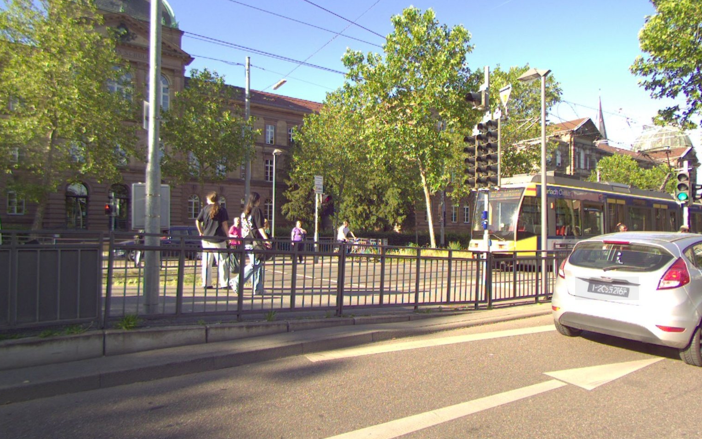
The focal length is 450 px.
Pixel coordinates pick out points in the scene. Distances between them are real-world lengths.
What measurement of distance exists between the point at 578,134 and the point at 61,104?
71.9 metres

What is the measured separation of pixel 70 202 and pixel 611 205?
2092 inches

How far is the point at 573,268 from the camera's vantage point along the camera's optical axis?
573 centimetres

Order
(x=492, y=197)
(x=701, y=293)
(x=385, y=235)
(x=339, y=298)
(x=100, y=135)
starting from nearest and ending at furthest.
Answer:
(x=701, y=293) < (x=339, y=298) < (x=492, y=197) < (x=100, y=135) < (x=385, y=235)

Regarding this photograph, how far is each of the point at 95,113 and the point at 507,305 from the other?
20981 millimetres

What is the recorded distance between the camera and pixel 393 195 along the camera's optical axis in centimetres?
4657

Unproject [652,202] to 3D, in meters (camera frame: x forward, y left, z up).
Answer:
(20.86, -13.72, 0.76)

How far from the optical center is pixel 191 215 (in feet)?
25.4

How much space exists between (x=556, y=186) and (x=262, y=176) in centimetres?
4397

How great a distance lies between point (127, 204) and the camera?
4.95 meters

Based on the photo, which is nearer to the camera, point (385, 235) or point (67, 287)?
point (67, 287)

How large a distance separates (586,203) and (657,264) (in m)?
13.9

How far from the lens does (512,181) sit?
15.1 meters

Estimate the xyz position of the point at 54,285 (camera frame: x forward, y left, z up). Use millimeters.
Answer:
(4190, 2779, -598)

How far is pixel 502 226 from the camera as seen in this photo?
48.5ft

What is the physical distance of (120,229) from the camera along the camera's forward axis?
15.0 feet

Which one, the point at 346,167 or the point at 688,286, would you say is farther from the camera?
the point at 346,167

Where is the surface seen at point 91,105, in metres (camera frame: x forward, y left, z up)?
(22.12, 12.80, 5.39)

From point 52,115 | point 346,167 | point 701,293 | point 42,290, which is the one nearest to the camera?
point 42,290

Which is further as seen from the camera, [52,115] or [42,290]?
[52,115]

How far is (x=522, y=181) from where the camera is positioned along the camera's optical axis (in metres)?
15.2

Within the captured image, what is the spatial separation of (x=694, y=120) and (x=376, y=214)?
1245 inches

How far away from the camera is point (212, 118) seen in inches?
1076
